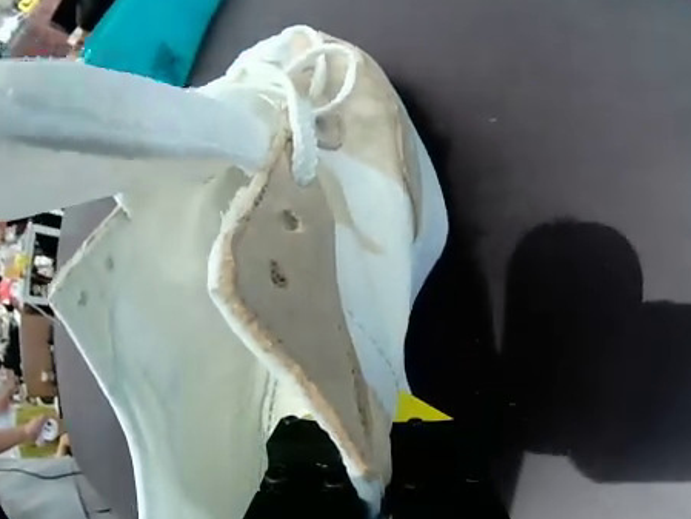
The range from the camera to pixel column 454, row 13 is 18 centimetres.
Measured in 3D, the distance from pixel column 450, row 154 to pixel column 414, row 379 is 12 centimetres.
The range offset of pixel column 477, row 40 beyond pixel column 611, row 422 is 6 centimetres.
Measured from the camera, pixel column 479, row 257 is 15 centimetres away.
